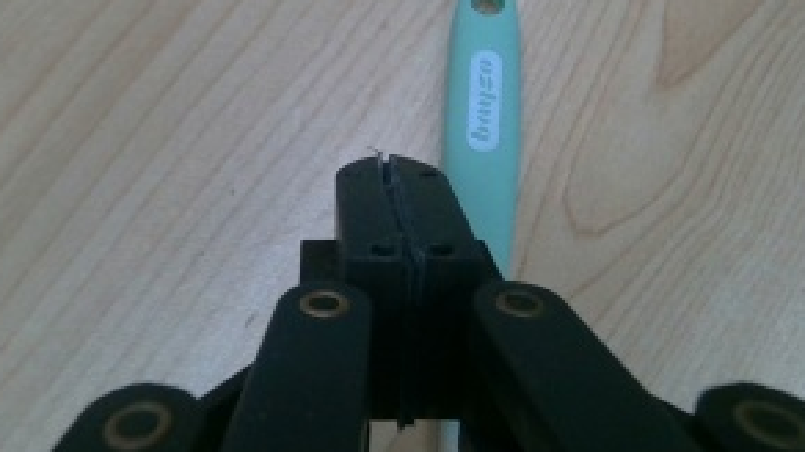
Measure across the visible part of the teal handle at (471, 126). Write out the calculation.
True span: about 1.6 cm
Edge pixels: (445, 126), (519, 126)
Span in the image = 519 - 445 = 74 px
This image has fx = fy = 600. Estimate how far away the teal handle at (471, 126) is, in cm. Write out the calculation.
Distance = focal length * true span / span in the image = 600 * 1.6 / 74 = 13.0 cm
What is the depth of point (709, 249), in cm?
12.8
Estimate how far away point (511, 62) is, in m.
0.136
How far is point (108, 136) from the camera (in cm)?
14.7
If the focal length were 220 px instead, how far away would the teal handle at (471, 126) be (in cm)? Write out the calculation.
Distance = focal length * true span / span in the image = 220 * 1.6 / 74 = 4.8 cm
